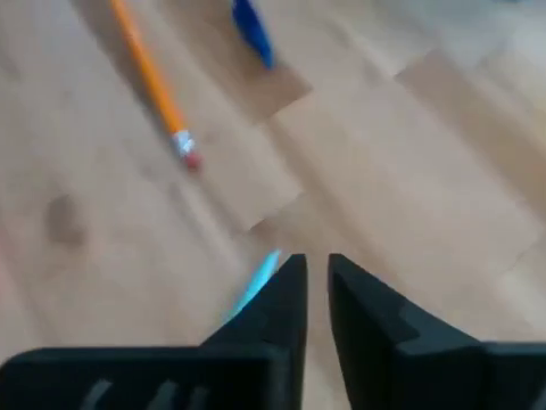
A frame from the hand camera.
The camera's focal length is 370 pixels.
If things can only be pushed leftward in the camera's view, which of the teal pen seen at (272, 256) or the orange pencil seen at (154, 80) should be pushed to widen the gap between them?
the orange pencil
If the image is covered over from the bottom upward, is the orange pencil seen at (154, 80) hidden before the teal pen seen at (272, 256)?
no
